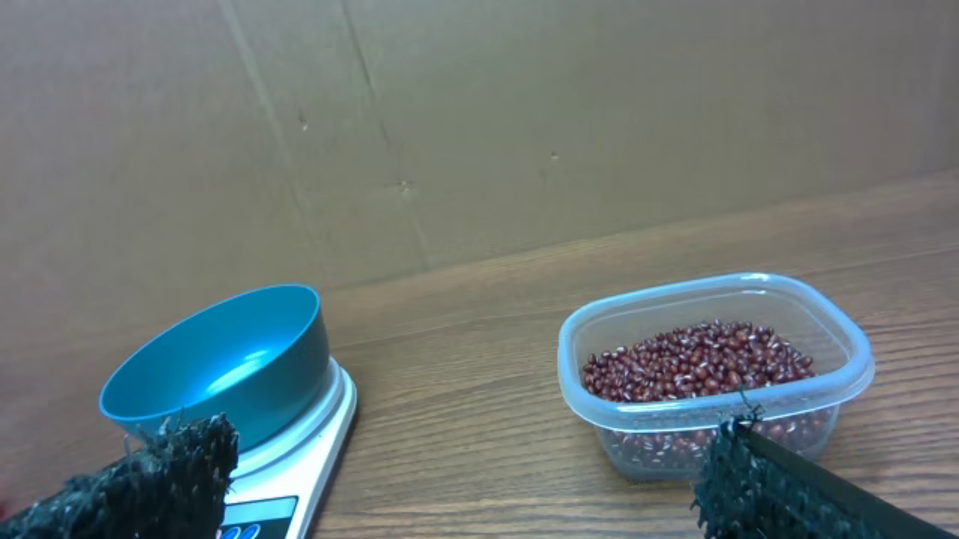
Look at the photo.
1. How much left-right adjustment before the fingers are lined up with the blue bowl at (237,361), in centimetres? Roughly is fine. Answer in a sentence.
Laterally, the blue bowl at (237,361) lies away from the gripper tips by 22cm left.
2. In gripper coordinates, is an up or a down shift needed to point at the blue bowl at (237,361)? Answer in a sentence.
In the gripper's frame, pointing straight at the blue bowl at (237,361) requires the gripper to move down.
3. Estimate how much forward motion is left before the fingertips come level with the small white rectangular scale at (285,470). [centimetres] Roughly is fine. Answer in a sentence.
The forward offset of the small white rectangular scale at (285,470) from the gripper's fingertips along the tool axis is 18cm.
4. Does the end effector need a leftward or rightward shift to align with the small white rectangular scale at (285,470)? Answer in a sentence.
With respect to the fingers, the small white rectangular scale at (285,470) is located on the left.
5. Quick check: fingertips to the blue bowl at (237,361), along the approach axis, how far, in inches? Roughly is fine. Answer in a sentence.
The forward offset of the blue bowl at (237,361) from the gripper's fingertips along the tool axis is 12in.
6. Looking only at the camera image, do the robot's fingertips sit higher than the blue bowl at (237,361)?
No.
